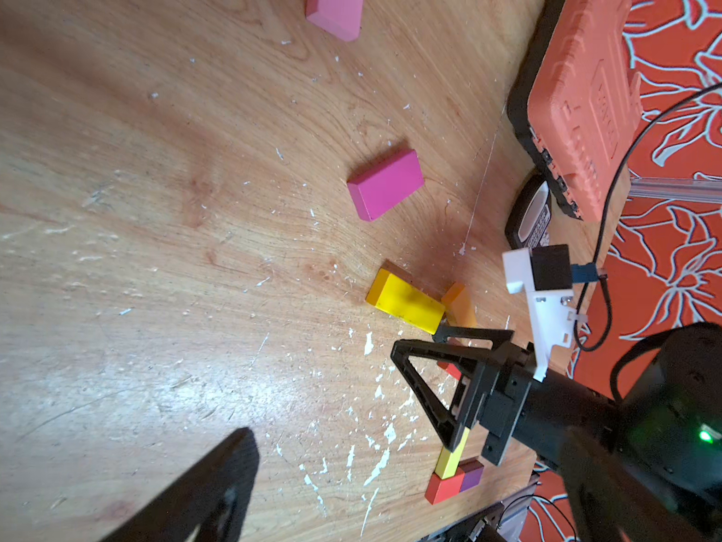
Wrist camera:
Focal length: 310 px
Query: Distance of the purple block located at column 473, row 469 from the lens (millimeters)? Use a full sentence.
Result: The depth of the purple block located at column 473, row 469 is 451mm.
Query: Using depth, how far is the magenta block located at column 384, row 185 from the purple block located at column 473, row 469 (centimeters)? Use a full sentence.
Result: Taking depth into account, the magenta block located at column 384, row 185 and the purple block located at column 473, row 469 are 41.5cm apart.
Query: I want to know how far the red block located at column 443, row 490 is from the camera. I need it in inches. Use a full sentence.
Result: Relative to the camera, the red block located at column 443, row 490 sits at a depth of 15.7in.
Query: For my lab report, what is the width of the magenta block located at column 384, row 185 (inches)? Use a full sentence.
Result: The real-world width of the magenta block located at column 384, row 185 is close to 1.2in.
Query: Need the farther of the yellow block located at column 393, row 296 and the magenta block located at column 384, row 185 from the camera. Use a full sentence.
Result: When the yellow block located at column 393, row 296 and the magenta block located at column 384, row 185 are compared by camera distance, the farther is the yellow block.
